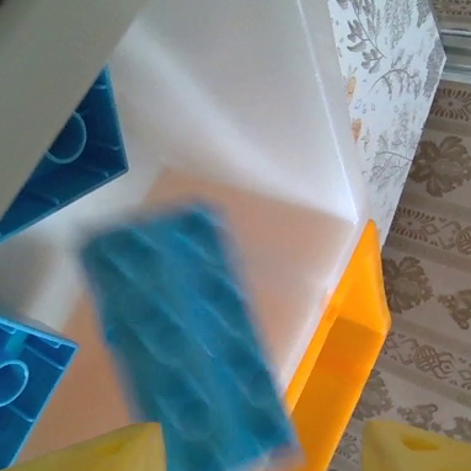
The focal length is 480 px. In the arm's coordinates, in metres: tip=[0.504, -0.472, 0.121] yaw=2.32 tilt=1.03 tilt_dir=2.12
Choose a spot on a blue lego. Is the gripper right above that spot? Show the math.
Blue lego: at (181, 336)
Spot straight below the gripper: (175, 395)
Error right in the picture ≈ 0.010 m
Error up in the picture ≈ 0.006 m
Picture right, in the arm's axes = (cos(yaw), sin(yaw)) = (cos(2.32), sin(2.32)) = (-0.681, 0.732)
Picture up, in the arm's axes = (-sin(yaw), cos(yaw)) = (-0.732, -0.681)
Move = error right × picture right + error up × picture up = 0.010 × (-0.681, 0.732) + 0.006 × (-0.732, -0.681) = (-0.011, 0.003) m
Target = tip + move = (0.504, -0.472) + (-0.011, 0.003) = (0.493, -0.469) m
Length of the move = √((-0.011)² + 0.003²) = 0.011 m
Lined up (within 0.02 m)? 0.011 < 0.02, so yes
